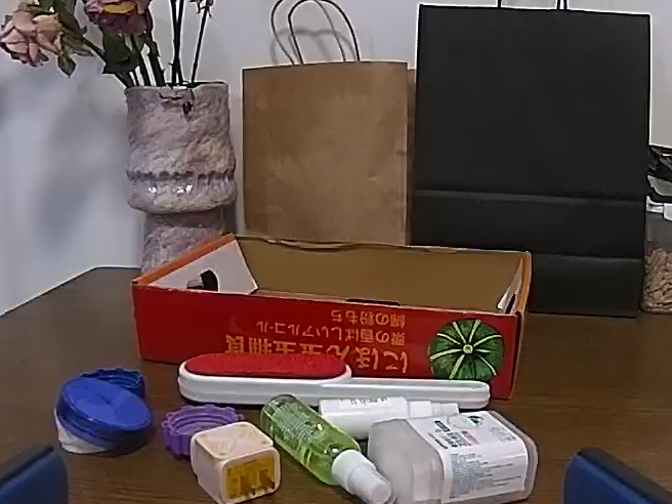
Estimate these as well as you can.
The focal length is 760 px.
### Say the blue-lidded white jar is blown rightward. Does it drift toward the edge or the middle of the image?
the middle

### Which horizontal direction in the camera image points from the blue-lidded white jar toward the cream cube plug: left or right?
right

